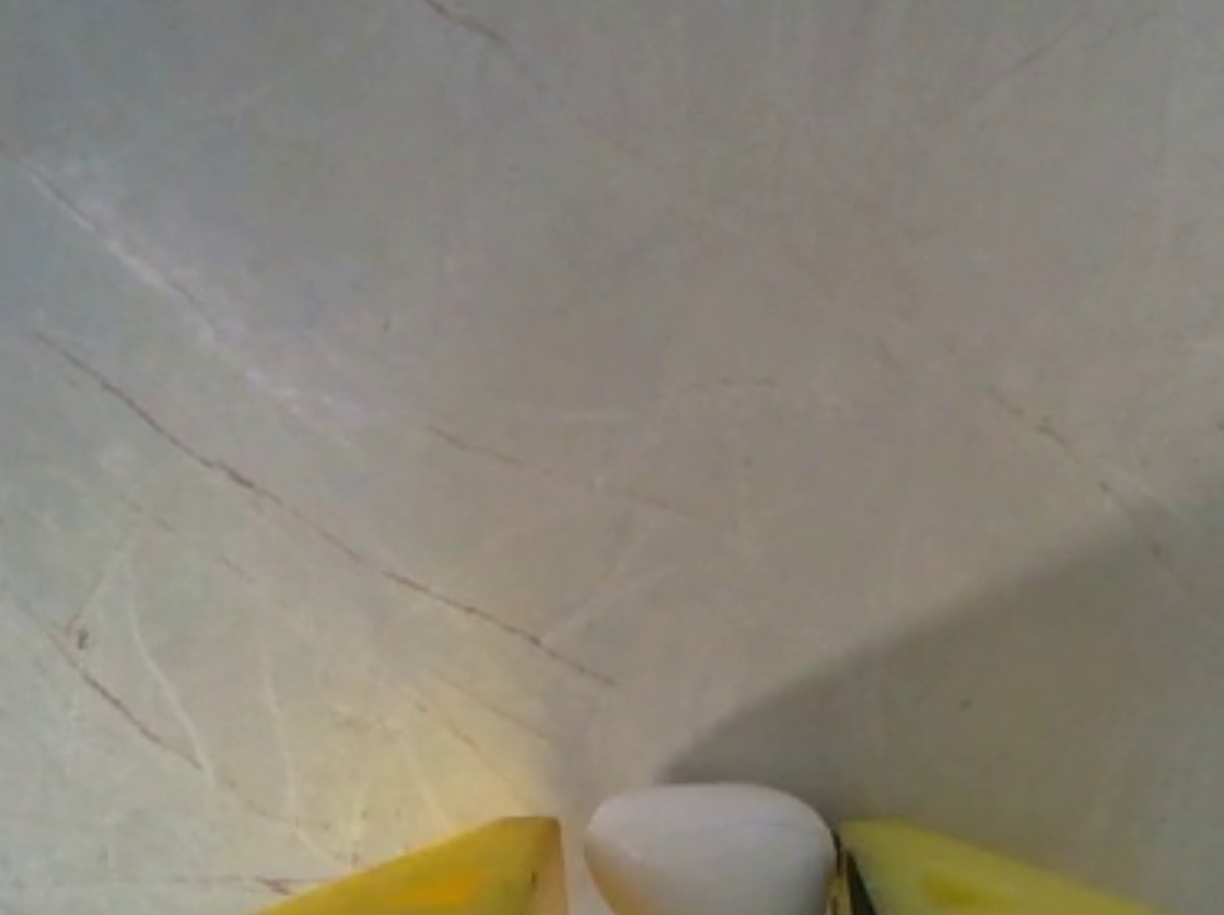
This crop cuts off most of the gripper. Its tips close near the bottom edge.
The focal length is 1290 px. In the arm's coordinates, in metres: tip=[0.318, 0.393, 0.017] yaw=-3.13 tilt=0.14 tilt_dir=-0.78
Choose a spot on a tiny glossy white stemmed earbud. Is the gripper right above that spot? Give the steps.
Tiny glossy white stemmed earbud: at (717, 893)
Spot straight below the gripper: (697, 887)
Error right in the image ~ 0.002 m
Error up in the image ~ 0.006 m
Image right, in the arm's axes = (cos(yaw), sin(yaw)) = (cos(-3.13), sin(-3.13)) = (-1.000, -0.012)
Image up, in the arm's axes = (-sin(yaw), cos(yaw)) = (0.012, -1.000)
Move = error right * image right + error up * image up = 0.002 * (-1.000, -0.012) + 0.006 * (0.012, -1.000) = (-0.002, -0.006) m
New position = tip + move = (0.318, 0.393) + (-0.002, -0.006) = (0.316, 0.387) m
Distance to move = sqrt((-0.002)**2 + (-0.006)**2) = 0.006 m
Lined up (within 0.02 m)? 0.006 < 0.02, so yes
